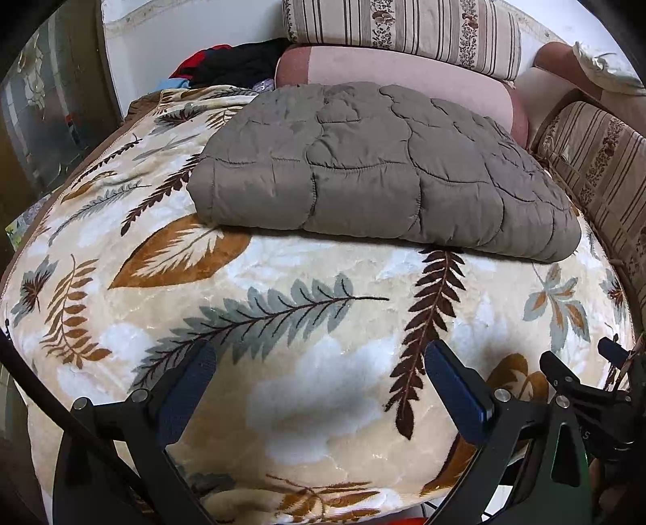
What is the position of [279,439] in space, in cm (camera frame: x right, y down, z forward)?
(-3.1, 12.2, 14.8)

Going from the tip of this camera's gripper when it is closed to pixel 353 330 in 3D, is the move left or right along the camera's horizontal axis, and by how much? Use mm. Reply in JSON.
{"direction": "right", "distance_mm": 26}

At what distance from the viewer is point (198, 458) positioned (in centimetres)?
13.1

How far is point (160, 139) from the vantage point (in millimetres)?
445

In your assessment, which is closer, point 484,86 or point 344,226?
point 344,226

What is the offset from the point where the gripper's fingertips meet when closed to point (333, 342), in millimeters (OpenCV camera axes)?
(10, 23, 61)

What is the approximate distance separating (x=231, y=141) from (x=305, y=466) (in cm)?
30.3

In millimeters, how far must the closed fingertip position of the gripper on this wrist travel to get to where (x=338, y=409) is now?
76

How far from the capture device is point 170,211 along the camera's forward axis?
0.929 ft

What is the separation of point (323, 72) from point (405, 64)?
231 mm

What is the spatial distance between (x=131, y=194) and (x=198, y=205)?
0.721 ft

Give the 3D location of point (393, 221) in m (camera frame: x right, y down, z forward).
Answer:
(0.067, -0.045, 0.222)

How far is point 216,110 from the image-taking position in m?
0.504

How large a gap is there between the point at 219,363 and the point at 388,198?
19.9 cm

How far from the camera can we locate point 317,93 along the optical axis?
1.034 ft

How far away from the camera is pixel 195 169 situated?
213mm

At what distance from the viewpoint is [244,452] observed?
0.457 feet

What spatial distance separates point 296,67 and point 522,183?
0.623m

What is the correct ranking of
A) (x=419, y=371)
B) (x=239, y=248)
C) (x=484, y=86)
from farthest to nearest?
1. (x=484, y=86)
2. (x=239, y=248)
3. (x=419, y=371)

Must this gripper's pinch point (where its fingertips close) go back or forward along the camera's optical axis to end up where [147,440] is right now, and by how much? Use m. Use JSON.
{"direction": "back", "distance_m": 0.087}

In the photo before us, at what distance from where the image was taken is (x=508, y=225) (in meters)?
0.207

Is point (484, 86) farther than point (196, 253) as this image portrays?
Yes

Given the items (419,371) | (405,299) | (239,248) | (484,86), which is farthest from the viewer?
(484,86)

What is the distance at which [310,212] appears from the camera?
221 millimetres

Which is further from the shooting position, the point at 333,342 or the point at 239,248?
the point at 239,248

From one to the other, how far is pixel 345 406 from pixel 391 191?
180 mm

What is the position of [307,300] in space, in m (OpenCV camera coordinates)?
(-0.012, 0.027, 0.214)
